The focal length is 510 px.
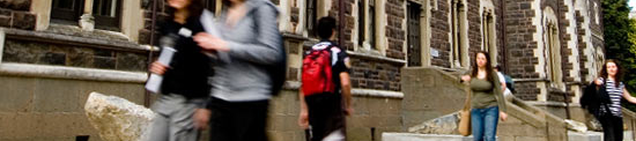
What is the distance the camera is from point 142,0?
788cm

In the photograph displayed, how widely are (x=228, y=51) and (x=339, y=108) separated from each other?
2.10m

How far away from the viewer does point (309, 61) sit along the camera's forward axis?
170 inches

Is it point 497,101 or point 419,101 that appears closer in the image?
point 497,101

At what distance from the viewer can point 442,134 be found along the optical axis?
28.1 ft

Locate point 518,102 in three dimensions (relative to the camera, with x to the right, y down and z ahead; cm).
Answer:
(541, 87, 1420)

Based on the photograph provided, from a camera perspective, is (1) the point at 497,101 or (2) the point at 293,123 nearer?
(1) the point at 497,101

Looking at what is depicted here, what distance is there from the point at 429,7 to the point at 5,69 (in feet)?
41.0

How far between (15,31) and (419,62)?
12.1 metres

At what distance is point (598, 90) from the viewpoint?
274 inches

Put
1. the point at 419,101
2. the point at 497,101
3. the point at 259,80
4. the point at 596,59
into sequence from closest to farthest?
the point at 259,80, the point at 497,101, the point at 419,101, the point at 596,59

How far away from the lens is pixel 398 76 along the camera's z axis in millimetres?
12939

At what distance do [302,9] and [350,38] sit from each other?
2.17 meters

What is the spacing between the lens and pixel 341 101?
4121 mm

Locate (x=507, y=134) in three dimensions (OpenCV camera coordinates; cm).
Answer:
(419, 144, 1164)

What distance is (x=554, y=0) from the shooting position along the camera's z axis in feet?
77.4

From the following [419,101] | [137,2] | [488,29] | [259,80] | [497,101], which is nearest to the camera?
[259,80]

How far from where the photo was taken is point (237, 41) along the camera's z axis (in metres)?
2.14

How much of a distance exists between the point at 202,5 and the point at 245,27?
68 cm

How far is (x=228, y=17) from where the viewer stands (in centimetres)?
228

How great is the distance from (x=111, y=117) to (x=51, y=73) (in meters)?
3.12

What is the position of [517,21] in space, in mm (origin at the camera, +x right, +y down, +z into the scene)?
(7987, -1968, 21193)

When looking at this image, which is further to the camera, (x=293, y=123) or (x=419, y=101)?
(x=419, y=101)
